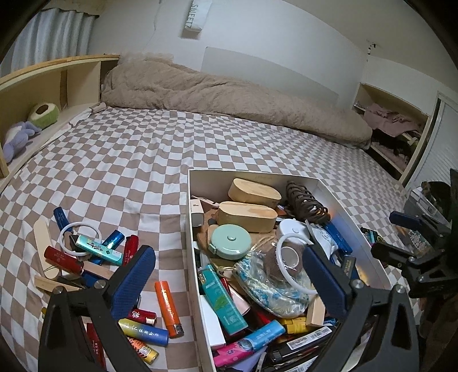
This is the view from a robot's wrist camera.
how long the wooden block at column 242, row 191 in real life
8.6 cm
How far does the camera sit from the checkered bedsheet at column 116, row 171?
38.0 cm
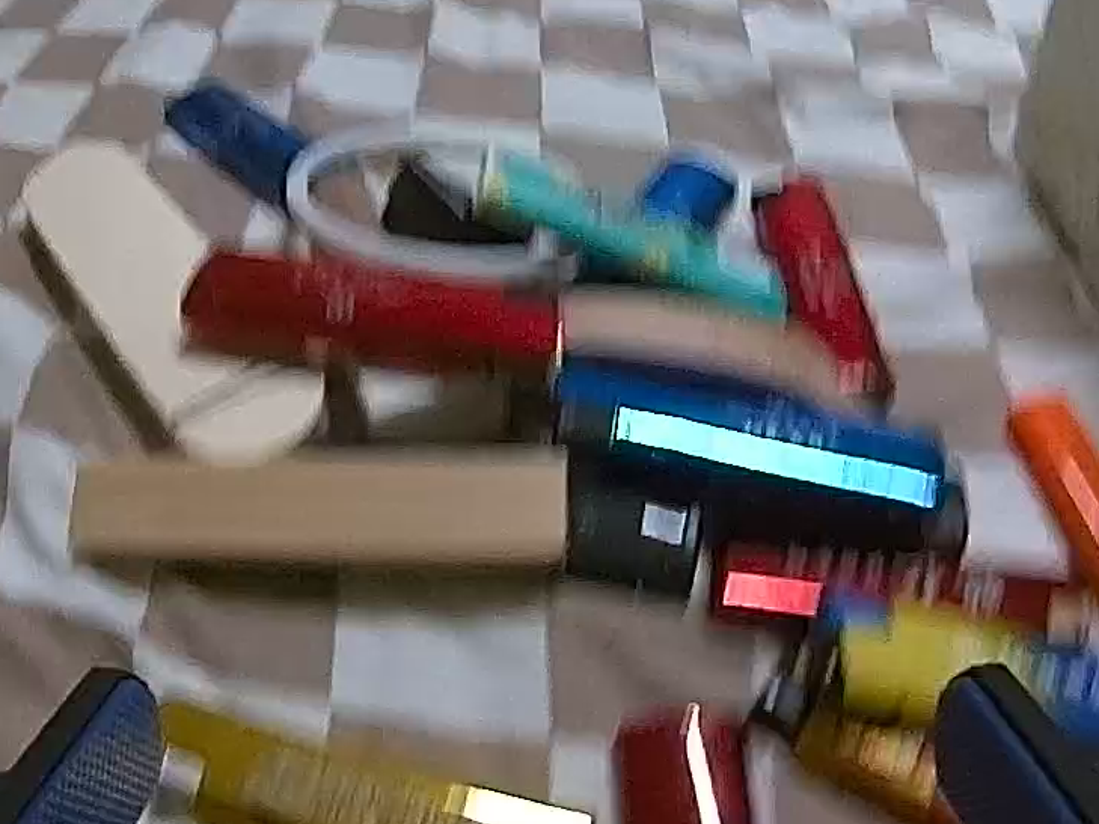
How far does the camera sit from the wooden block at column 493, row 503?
16.4 cm
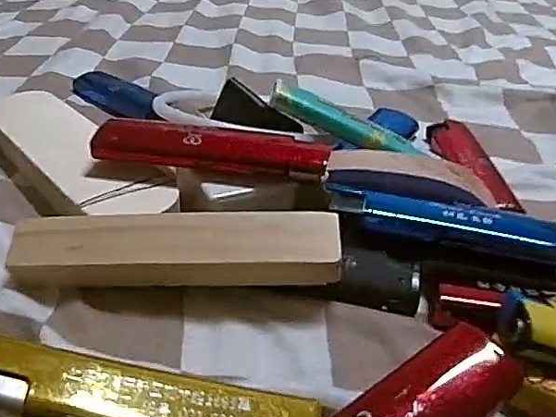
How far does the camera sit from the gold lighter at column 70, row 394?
11.0 cm
